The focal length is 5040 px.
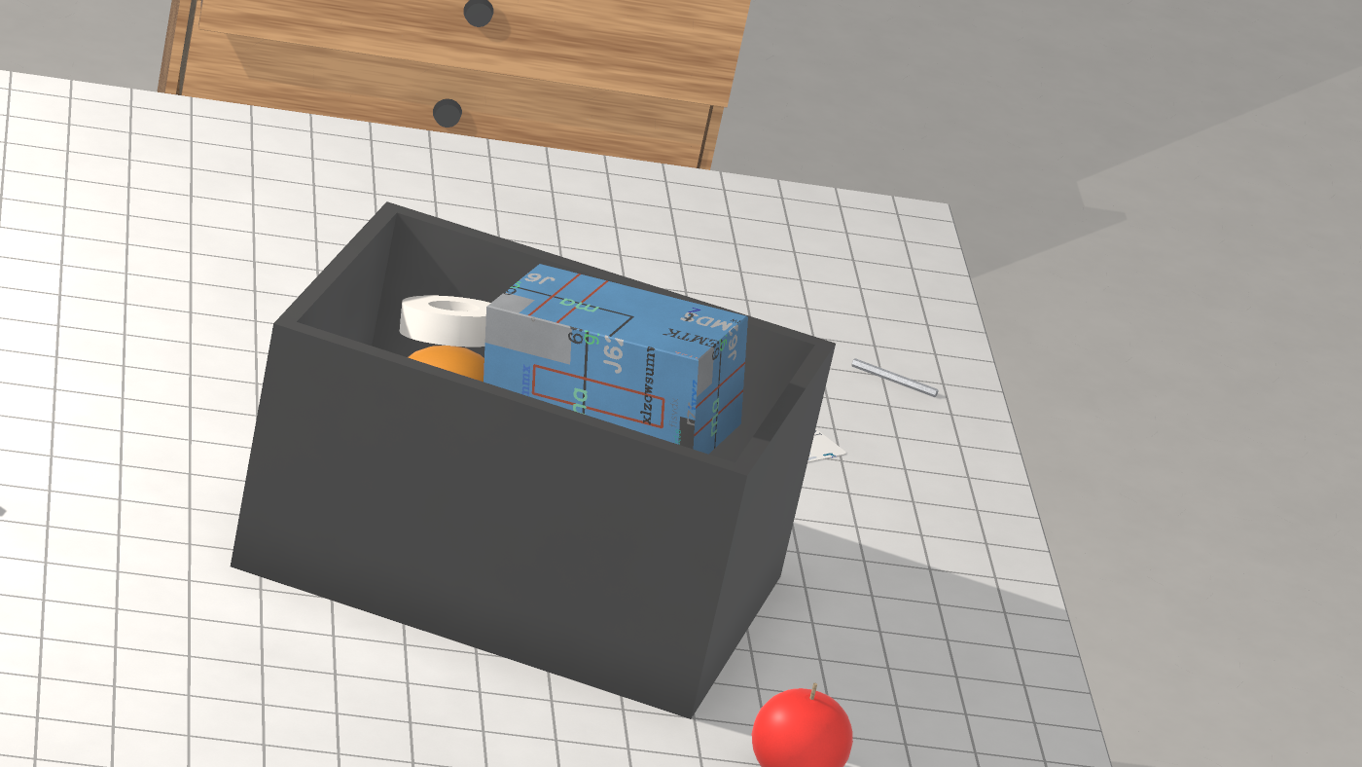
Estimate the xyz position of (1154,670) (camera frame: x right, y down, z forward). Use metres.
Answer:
(0.428, 0.259, 4.559)

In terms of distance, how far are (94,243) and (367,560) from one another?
472 mm

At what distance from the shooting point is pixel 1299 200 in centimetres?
554.1

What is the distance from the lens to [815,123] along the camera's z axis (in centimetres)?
547.2

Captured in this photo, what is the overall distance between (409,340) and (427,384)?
0.703 feet

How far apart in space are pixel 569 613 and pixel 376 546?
0.410ft

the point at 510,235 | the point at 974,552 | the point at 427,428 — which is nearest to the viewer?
the point at 427,428

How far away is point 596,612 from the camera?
301.5 cm

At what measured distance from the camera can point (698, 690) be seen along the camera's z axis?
9.912 feet

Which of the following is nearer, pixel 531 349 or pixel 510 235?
pixel 531 349

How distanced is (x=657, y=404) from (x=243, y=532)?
0.272 meters

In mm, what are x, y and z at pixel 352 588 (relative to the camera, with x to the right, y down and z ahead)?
(-199, 124, 3058)

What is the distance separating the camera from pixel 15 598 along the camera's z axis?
299.6 centimetres

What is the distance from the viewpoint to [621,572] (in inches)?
118.07

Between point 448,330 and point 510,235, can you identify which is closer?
point 448,330

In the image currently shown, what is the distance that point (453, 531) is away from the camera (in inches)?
118.95

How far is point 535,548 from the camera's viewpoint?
3.009 m

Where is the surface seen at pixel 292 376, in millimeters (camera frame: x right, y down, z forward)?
(-232, -4, 3011)

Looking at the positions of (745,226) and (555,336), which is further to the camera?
(745,226)

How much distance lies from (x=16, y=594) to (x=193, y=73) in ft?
5.899

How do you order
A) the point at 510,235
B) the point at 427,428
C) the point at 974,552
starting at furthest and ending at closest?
the point at 510,235
the point at 974,552
the point at 427,428

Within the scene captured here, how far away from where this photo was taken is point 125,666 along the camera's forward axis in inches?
116.29

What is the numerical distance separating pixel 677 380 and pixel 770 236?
66.1cm
